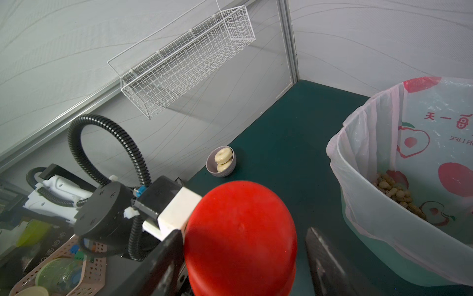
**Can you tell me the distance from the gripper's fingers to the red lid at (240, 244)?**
0.009 meters

